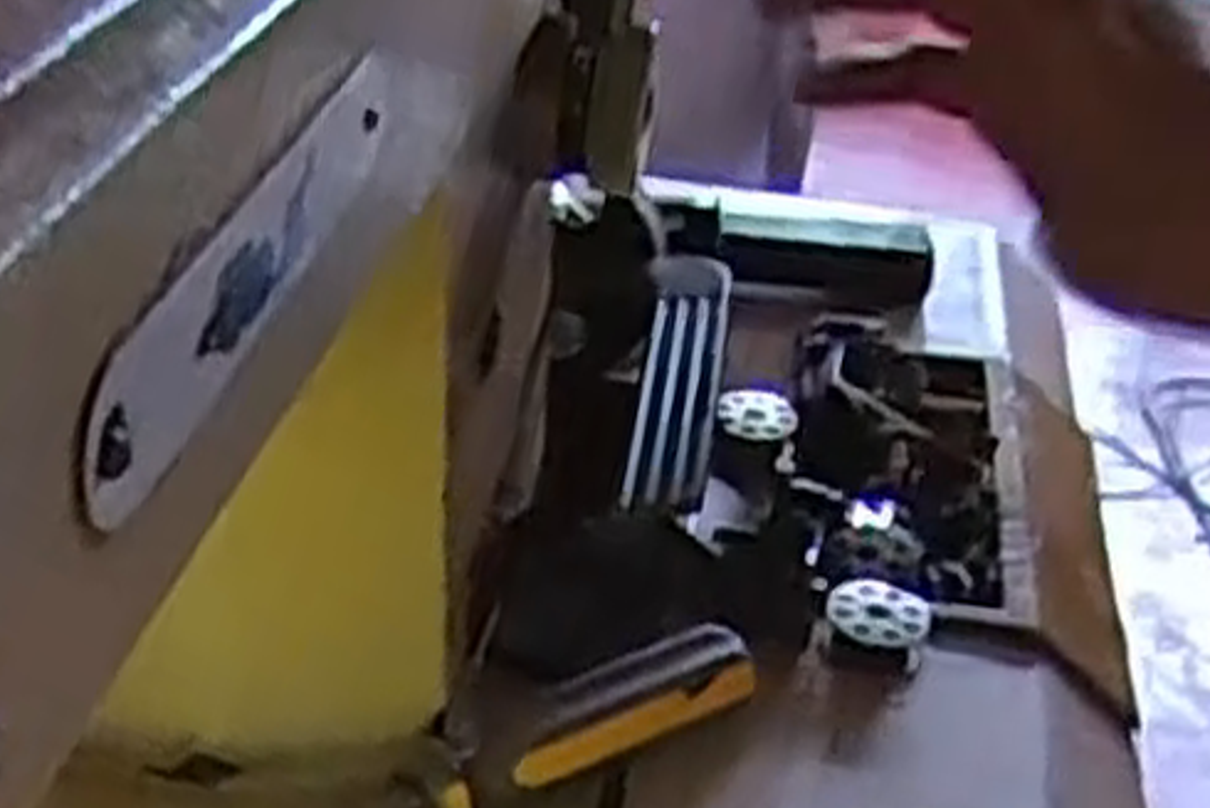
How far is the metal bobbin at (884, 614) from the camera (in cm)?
46.4
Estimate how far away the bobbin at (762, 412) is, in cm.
53.6
